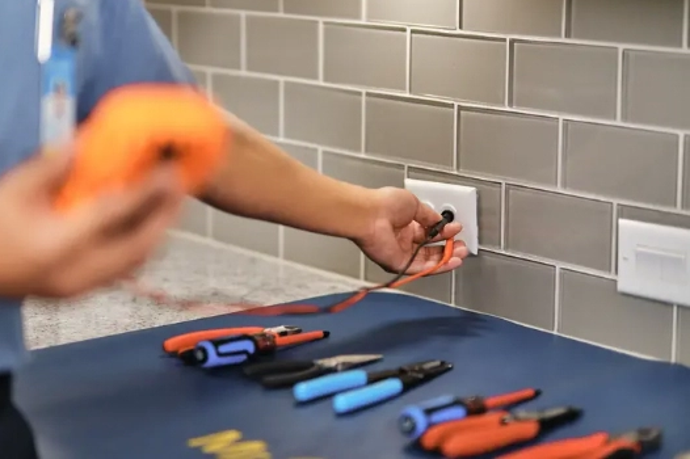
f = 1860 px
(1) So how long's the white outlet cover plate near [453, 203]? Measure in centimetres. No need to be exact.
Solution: Somewhere around 12 centimetres.
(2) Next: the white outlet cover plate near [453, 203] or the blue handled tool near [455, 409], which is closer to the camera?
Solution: That would be the blue handled tool.
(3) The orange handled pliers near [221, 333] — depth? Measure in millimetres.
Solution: About 2389 millimetres from the camera.
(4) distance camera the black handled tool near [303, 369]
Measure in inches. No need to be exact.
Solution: The black handled tool near [303, 369] sits about 89 inches away.
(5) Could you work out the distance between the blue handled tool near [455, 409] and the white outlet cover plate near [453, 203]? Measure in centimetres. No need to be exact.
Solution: They're about 53 centimetres apart.
